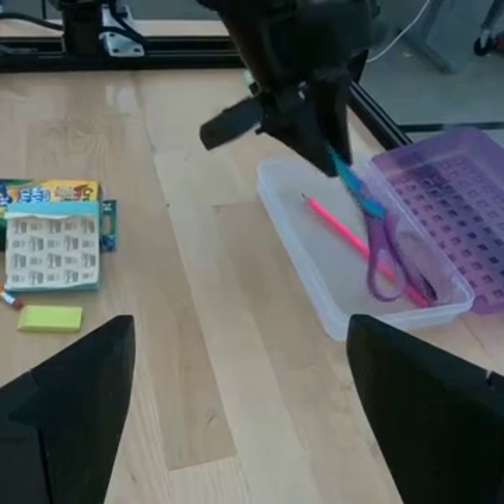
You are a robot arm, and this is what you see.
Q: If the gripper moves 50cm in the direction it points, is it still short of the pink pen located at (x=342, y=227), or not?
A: No.
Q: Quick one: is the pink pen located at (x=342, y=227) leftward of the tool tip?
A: No.
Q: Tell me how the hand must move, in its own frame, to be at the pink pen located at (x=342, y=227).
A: 13.5cm to the right, 7.9cm down and 34.2cm forward.
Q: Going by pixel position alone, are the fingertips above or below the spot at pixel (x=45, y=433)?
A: Above.
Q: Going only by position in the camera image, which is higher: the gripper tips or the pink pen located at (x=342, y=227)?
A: The pink pen located at (x=342, y=227).
